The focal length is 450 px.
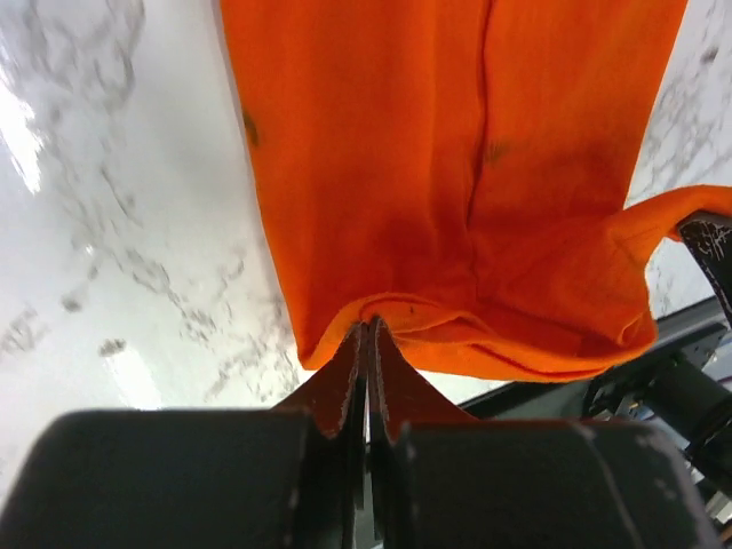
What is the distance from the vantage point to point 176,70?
0.463 ft

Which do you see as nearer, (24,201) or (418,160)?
(24,201)

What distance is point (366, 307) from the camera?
0.164 meters

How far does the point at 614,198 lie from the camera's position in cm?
25.1

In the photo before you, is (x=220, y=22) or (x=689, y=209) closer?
(x=220, y=22)

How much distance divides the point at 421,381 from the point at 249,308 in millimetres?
126

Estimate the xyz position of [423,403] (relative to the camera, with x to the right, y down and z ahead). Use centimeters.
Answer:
(1.0, 2.4, 8.4)

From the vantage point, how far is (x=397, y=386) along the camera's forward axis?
0.093 meters

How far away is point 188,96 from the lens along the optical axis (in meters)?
0.147

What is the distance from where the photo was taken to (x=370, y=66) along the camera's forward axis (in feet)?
0.542

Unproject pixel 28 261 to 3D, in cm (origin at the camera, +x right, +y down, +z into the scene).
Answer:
(-11.8, -0.5, 15.2)

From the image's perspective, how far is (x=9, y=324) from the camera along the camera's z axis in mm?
160

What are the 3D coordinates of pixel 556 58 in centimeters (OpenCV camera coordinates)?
(8.1, -9.6, 19.6)

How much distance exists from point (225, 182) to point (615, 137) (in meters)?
0.200

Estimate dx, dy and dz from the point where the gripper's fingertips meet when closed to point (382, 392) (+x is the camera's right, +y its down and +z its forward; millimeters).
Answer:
(4, 5, -60)

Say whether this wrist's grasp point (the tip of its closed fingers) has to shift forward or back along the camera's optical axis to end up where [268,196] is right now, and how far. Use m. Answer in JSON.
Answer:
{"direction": "forward", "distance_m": 0.026}

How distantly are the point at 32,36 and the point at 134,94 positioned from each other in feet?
0.088

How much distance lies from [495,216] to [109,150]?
0.551 feet

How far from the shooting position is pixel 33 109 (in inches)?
5.14

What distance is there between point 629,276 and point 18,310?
246mm

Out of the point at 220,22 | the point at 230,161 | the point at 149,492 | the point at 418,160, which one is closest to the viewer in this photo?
the point at 149,492

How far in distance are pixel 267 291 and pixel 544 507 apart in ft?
0.598

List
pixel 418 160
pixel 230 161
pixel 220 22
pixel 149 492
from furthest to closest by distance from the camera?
1. pixel 418 160
2. pixel 230 161
3. pixel 220 22
4. pixel 149 492

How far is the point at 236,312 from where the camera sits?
201 millimetres

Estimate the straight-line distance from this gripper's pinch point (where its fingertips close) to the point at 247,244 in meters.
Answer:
0.070

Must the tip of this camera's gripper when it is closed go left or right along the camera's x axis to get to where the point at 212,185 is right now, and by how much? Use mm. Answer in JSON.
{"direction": "left", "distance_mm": 58}

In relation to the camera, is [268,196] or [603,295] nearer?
[268,196]
